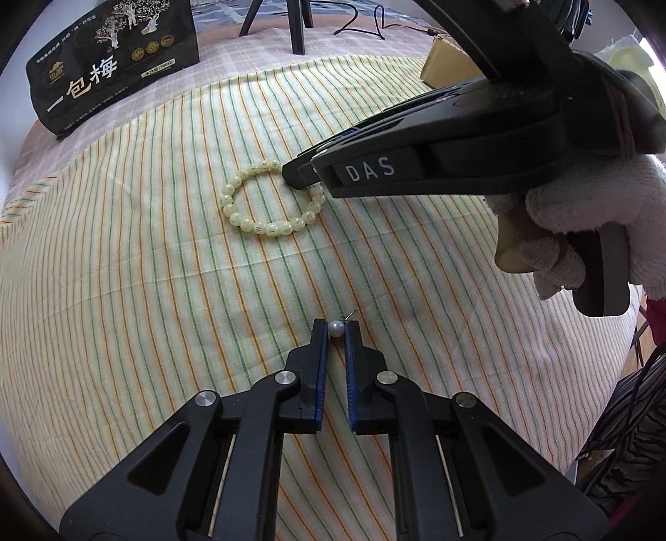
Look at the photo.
is pixel (x=451, y=161) more distant from the lens than pixel (x=329, y=439)
Answer yes or no.
No
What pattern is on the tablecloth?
It has thin orange and green stripes on a cream background.
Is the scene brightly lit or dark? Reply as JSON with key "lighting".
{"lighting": "brightly lit"}
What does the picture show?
A black gripper holds a small pearl piece with a thin metal wire over a cloth-covered table, while a gloved hand holds another black gripper device near a pale beaded bracelet.
